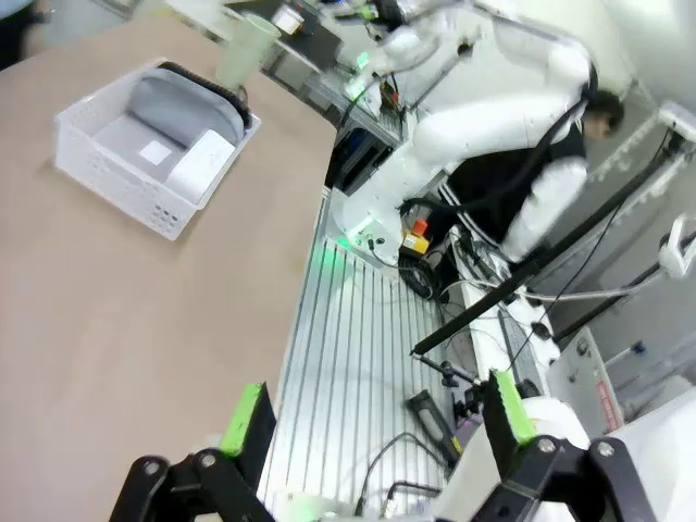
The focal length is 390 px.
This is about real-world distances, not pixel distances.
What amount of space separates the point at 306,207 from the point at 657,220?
3.556m

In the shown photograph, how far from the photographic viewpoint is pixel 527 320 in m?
1.260

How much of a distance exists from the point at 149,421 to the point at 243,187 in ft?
1.378

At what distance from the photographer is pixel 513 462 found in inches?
3.91

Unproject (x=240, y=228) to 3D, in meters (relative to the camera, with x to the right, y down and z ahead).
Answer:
(-0.150, -0.062, 0.586)

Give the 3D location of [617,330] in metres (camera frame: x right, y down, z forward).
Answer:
(2.297, 0.500, 2.679)

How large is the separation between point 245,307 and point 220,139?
0.235 m

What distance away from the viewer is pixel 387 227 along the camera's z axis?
3.351 feet

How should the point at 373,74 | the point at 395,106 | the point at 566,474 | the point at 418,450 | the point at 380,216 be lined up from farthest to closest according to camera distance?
the point at 395,106 → the point at 373,74 → the point at 380,216 → the point at 418,450 → the point at 566,474

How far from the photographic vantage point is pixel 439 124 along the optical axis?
80.0cm

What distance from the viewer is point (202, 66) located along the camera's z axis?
83.1cm

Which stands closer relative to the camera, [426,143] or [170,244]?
[170,244]

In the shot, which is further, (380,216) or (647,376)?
(647,376)

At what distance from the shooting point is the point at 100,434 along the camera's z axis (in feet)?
0.988

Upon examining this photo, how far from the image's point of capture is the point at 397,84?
2.671 metres

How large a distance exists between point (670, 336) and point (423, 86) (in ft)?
8.804

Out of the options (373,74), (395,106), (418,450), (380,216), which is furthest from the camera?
(395,106)

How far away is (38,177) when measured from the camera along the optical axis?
39.5cm

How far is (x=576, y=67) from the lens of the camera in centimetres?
65.7

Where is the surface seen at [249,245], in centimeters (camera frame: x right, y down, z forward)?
(-13.4, -3.6, 57.8)

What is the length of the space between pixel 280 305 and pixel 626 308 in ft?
10.809

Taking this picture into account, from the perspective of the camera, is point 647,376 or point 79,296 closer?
point 79,296

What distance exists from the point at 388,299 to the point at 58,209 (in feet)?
2.525
